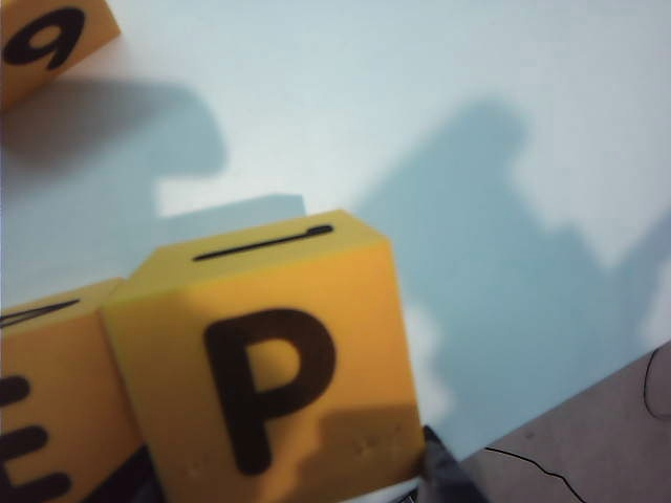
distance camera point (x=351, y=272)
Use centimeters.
That's 8.3 centimeters.
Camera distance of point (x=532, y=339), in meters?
0.200 meters or so.
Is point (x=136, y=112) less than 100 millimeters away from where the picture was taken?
No.
